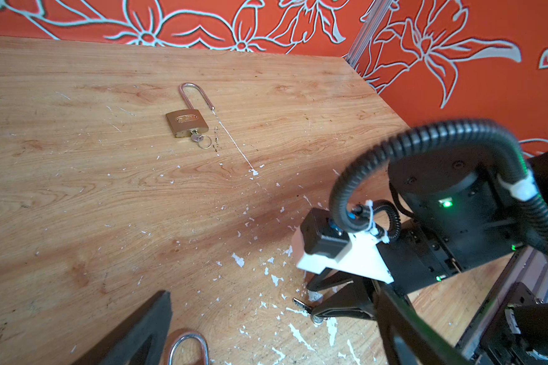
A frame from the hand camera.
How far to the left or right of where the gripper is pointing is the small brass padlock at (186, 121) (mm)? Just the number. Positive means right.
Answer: -140
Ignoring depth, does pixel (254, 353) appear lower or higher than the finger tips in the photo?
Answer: lower
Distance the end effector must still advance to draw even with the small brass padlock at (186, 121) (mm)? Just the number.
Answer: 301
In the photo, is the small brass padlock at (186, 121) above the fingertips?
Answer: yes
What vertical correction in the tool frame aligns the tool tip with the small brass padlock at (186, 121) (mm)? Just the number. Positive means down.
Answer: -11
